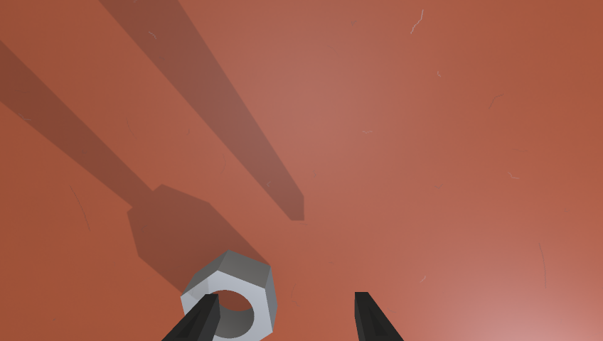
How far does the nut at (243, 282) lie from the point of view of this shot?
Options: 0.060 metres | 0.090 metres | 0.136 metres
0.136 metres
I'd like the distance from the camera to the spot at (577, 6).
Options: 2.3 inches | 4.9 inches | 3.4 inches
4.9 inches
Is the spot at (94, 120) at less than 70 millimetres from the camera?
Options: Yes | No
No
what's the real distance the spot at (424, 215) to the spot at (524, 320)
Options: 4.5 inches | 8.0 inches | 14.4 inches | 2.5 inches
2.5 inches
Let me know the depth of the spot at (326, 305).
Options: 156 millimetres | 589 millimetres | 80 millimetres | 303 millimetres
156 millimetres
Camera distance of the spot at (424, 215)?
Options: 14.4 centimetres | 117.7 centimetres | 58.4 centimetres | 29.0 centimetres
14.4 centimetres
